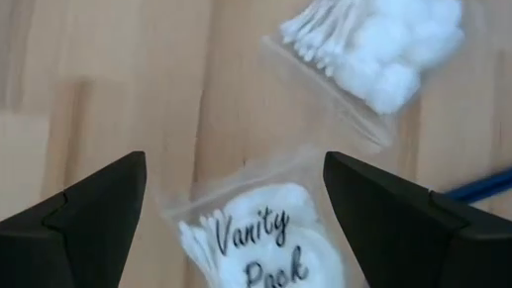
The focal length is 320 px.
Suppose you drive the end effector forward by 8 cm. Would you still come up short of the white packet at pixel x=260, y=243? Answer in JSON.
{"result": false}

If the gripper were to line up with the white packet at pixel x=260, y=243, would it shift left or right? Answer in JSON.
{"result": "right"}

